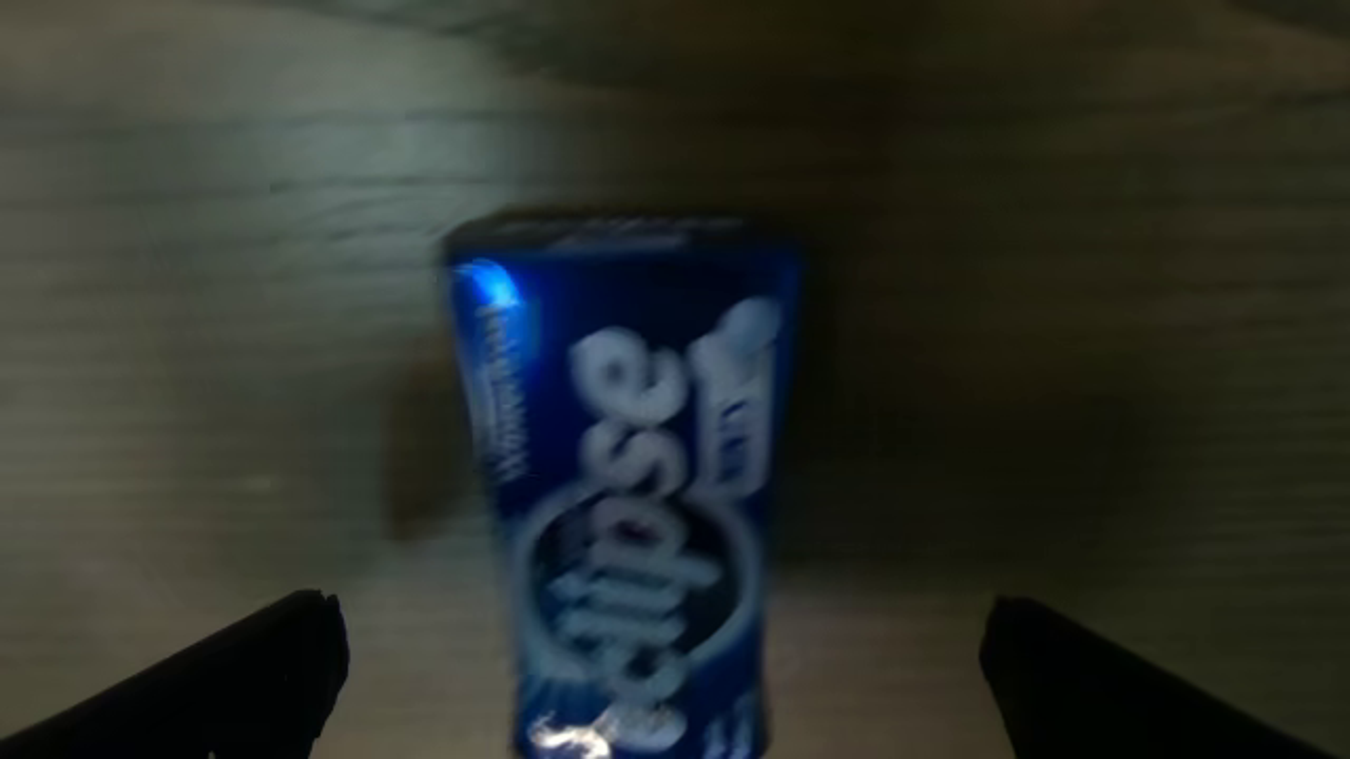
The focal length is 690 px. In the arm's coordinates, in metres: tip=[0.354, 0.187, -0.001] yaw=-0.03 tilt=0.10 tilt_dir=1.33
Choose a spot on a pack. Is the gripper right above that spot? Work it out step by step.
Pack: pixel (629, 485)
Spot straight below the gripper: (673, 598)
Offset right in the picture ≈ -0.006 m
Offset up in the picture ≈ 0.025 m
Picture right, in the arm's axes = (cos(yaw), sin(yaw)) = (cos(-0.03), sin(-0.03)) = (1.000, -0.030)
Picture up, in the arm's axes = (-sin(yaw), cos(yaw)) = (0.030, 1.000)
Move = offset right * picture right + offset up * picture up = -0.006 * (1.000, -0.030) + 0.025 * (0.030, 1.000) = (-0.005, 0.025) m
Target = tip + move = (0.354, 0.187) + (-0.005, 0.025) = (0.349, 0.212) m
Length of the move = sqrt((-0.005)^2 + 0.025^2) = 0.025 m
Lined up (within 0.02 m)? 0.025 >= 0.02, so no
